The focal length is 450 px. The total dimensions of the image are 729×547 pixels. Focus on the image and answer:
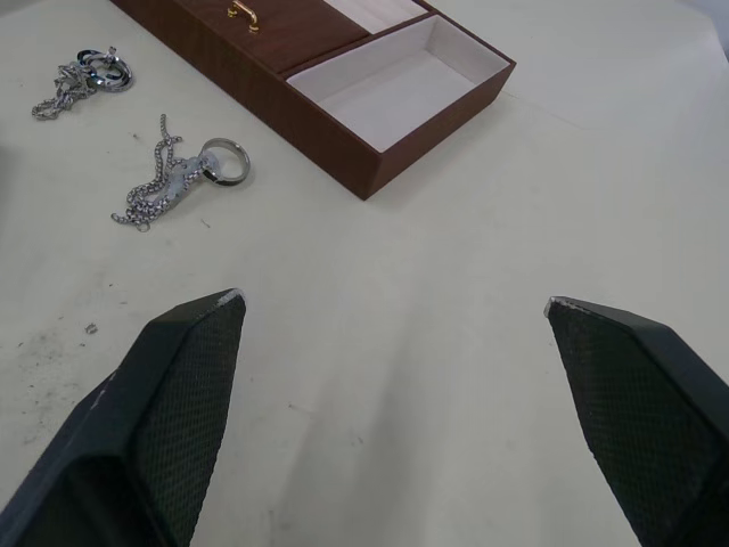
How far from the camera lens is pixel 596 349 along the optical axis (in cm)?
8.3

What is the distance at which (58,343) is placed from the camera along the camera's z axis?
0.139 metres

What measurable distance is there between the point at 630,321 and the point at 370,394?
100mm

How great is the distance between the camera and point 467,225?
22.9 cm

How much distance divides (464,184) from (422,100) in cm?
6.4

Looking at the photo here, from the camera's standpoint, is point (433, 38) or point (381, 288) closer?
point (381, 288)

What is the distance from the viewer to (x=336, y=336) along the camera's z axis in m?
0.169

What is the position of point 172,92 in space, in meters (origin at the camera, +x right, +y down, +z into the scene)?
(-0.094, -0.089, 0.218)

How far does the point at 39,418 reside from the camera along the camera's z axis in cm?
12.7

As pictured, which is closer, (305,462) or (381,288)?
(305,462)

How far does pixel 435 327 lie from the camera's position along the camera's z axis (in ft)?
0.607

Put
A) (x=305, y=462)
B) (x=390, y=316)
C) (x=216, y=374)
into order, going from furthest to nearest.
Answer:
(x=390, y=316), (x=305, y=462), (x=216, y=374)

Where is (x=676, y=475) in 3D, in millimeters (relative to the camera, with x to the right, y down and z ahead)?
(45, 29, 64)

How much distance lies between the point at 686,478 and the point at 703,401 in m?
0.011

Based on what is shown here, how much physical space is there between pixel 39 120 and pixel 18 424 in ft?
0.424

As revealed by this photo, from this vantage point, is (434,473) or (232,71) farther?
(232,71)

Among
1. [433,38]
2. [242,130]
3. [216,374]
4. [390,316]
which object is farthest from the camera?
[433,38]

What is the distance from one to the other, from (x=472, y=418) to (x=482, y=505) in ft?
0.096

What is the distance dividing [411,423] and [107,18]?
259 mm

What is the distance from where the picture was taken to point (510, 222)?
24.0cm

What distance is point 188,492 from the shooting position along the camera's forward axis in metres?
0.070

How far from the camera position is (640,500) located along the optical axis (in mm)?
71

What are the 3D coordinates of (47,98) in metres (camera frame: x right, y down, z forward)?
(-0.139, -0.076, 0.193)
